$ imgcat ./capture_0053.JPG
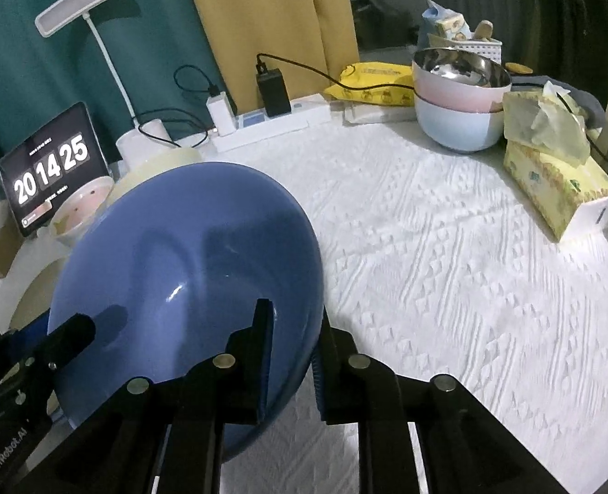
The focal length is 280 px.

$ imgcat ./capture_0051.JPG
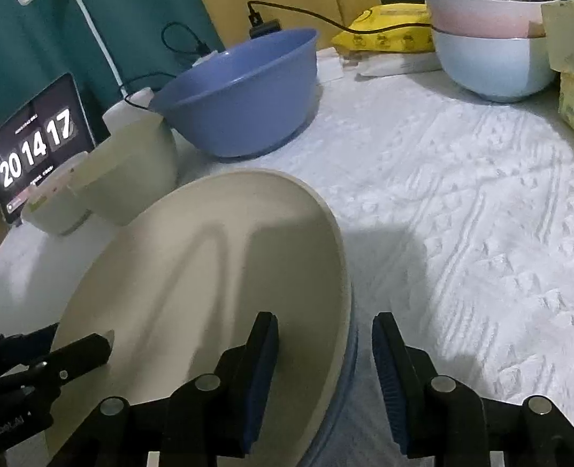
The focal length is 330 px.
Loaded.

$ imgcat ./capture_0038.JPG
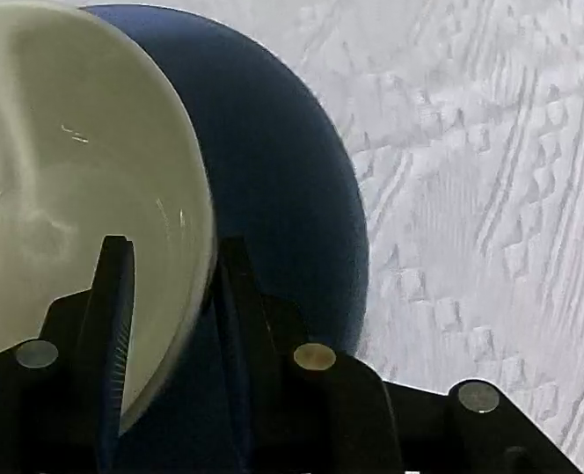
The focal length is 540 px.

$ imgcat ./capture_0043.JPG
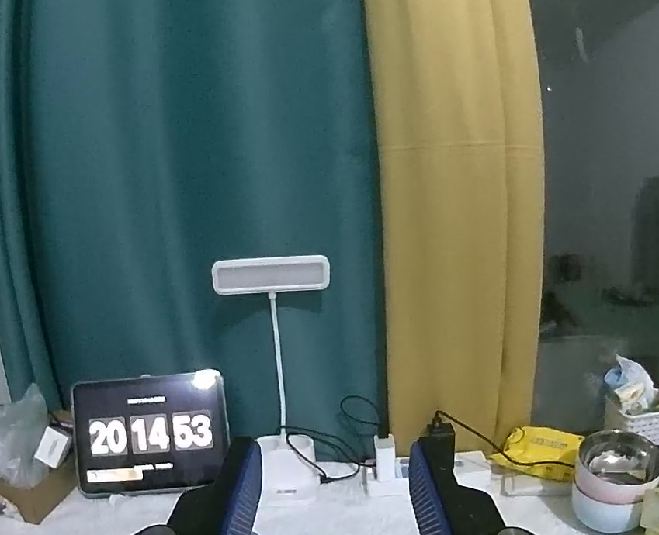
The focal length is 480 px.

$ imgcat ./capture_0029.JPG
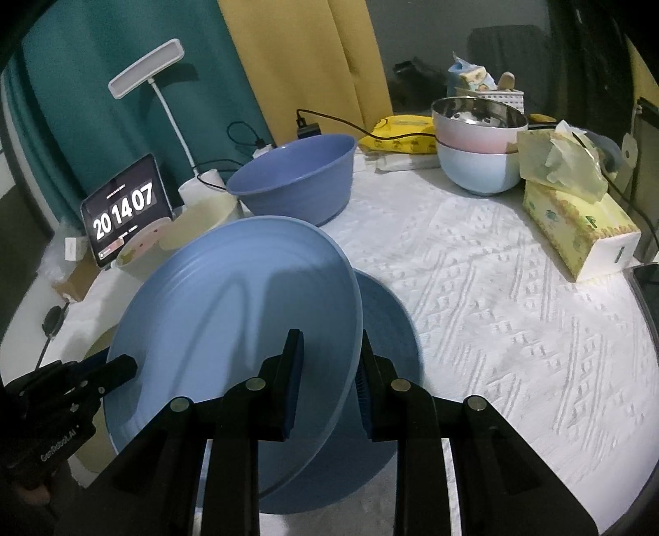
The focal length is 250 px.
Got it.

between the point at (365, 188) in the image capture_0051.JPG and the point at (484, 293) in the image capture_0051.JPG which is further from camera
The point at (365, 188) in the image capture_0051.JPG is deeper.

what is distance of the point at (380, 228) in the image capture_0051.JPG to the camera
I'd say 7 inches.

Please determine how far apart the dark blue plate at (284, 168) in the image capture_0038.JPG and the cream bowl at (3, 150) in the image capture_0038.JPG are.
About 4 inches, straight-line.

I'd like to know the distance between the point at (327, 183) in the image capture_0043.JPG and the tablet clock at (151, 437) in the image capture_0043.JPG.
Close to 18 inches.

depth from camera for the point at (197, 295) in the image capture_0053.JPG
Around 7 inches.

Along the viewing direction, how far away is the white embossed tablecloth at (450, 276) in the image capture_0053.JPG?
It's 8 inches away.

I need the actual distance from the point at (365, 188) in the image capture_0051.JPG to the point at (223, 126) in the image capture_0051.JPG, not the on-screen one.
~5 inches

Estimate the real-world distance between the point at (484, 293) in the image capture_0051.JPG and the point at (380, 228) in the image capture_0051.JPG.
It's about 3 inches.

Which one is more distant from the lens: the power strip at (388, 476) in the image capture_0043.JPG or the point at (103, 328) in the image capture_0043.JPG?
The point at (103, 328) in the image capture_0043.JPG lies farther out.

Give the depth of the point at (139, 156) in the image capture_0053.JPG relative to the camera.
It's about 15 inches away.

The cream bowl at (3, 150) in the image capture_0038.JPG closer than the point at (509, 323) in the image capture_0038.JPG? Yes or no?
yes

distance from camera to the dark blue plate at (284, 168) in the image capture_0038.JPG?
About 5 inches.

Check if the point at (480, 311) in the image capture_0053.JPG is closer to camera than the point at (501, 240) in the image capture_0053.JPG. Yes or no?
yes

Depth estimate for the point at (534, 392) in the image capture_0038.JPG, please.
It's roughly 7 inches from the lens.

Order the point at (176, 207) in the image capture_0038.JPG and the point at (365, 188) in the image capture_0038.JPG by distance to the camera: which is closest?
The closer one is the point at (176, 207) in the image capture_0038.JPG.

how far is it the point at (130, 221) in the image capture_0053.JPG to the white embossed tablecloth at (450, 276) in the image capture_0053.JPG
approx 9 inches

